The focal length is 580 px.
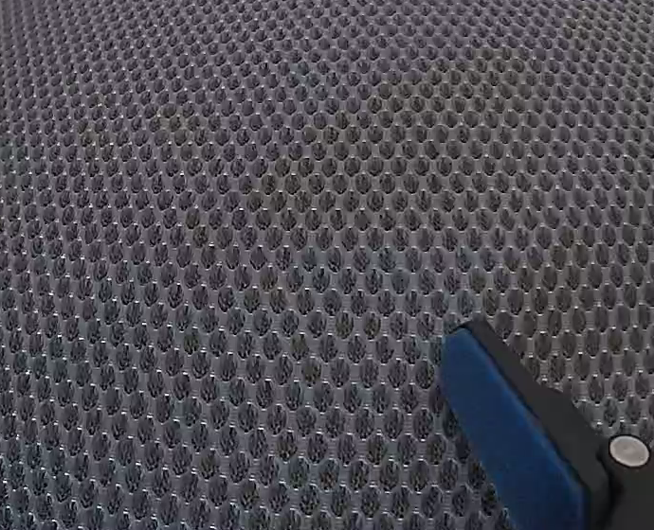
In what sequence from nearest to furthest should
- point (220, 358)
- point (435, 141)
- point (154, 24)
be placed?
point (220, 358)
point (435, 141)
point (154, 24)

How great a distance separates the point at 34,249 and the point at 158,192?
0.038 meters

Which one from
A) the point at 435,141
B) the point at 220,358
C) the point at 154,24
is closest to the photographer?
the point at 220,358

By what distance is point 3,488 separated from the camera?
11.2 cm

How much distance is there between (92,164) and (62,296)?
1.68 inches

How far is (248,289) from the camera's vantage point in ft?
0.448

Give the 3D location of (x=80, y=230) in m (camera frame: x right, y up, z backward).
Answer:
(-0.065, 0.008, -0.145)

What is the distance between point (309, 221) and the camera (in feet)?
0.483

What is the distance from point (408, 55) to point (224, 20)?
6.6 centimetres

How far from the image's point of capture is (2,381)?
0.125 meters

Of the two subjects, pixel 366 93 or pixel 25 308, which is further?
pixel 366 93

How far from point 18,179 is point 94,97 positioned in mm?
37

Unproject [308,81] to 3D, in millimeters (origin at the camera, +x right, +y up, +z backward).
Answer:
(-5, 55, -171)

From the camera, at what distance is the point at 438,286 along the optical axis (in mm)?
136

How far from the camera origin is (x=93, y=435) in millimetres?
119

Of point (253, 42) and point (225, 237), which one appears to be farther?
point (253, 42)

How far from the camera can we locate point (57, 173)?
0.518ft

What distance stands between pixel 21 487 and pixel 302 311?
0.077 meters

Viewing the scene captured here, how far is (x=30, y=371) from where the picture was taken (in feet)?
0.413

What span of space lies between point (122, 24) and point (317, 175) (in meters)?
0.103

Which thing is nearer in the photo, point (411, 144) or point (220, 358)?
point (220, 358)

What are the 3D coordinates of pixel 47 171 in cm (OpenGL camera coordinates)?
(-8.1, 2.6, -15.5)

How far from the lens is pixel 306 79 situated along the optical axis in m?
0.170
